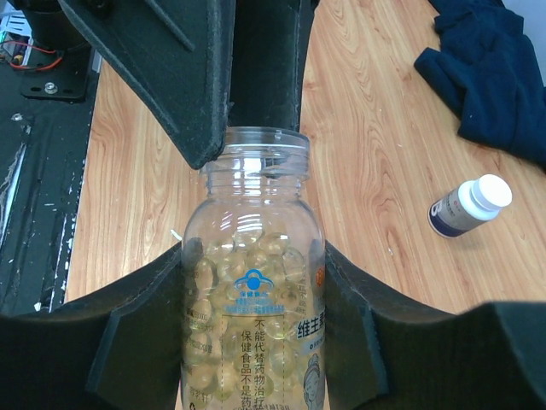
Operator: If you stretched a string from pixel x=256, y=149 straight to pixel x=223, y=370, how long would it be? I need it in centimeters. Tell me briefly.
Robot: About 6.5 centimeters.
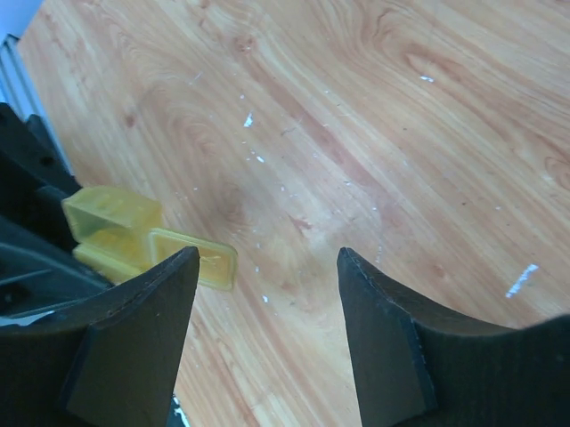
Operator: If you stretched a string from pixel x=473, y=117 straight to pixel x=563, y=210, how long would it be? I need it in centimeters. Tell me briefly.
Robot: About 8.2 centimeters.
